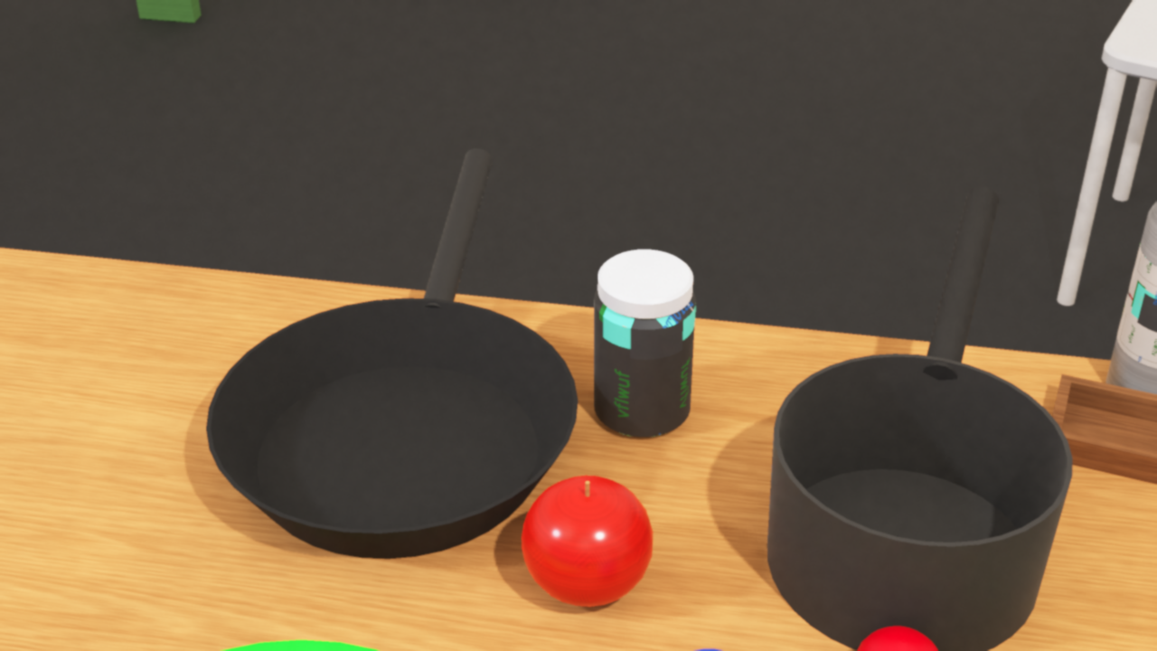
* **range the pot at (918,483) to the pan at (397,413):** 0.353 m
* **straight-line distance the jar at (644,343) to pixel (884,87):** 2.341 m
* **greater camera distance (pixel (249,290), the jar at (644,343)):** pixel (249,290)
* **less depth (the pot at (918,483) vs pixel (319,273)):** the pot at (918,483)
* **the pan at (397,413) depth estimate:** 1.050 m
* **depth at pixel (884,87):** 3.186 m
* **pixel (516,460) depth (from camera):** 1.010 m
